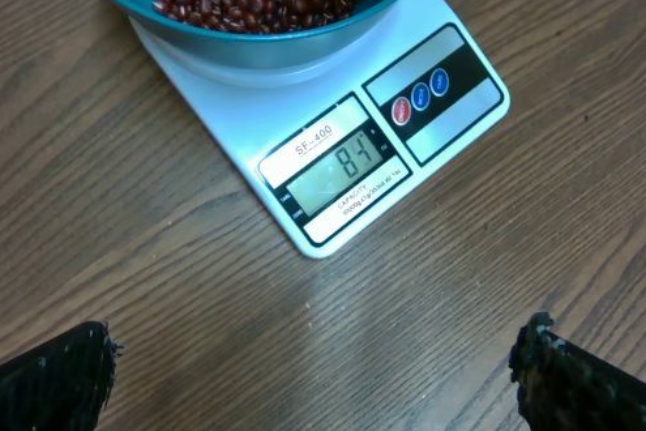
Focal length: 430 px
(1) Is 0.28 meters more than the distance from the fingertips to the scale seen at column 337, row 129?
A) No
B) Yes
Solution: B) Yes
